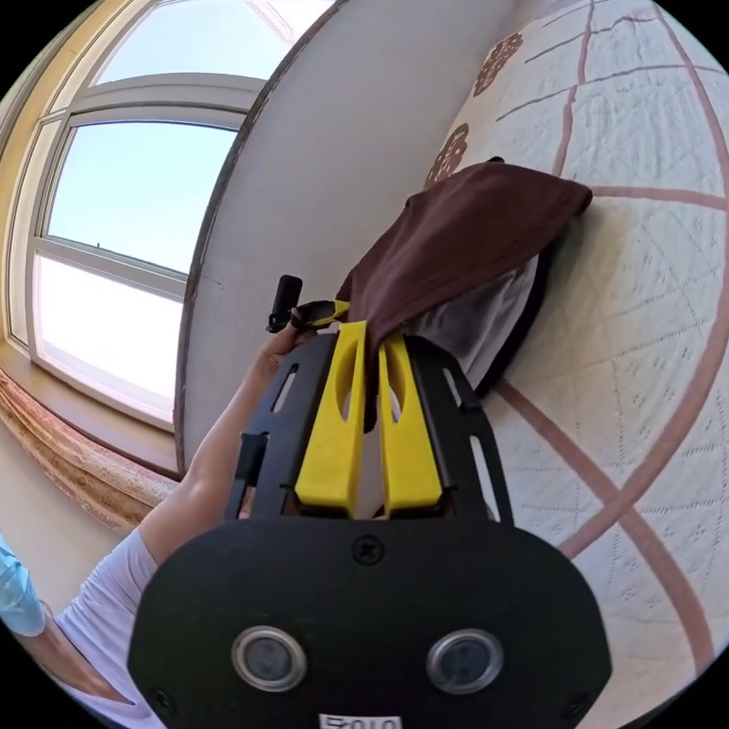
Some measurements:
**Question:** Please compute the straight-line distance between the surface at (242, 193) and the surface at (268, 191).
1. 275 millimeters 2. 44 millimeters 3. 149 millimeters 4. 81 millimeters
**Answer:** 4

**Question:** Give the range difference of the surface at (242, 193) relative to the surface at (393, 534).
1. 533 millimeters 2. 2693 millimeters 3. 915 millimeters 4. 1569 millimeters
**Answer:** 1

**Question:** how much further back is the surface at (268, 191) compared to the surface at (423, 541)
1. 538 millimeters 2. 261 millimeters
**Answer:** 1

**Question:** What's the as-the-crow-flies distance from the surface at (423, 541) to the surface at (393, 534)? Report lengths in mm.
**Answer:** 7 millimeters

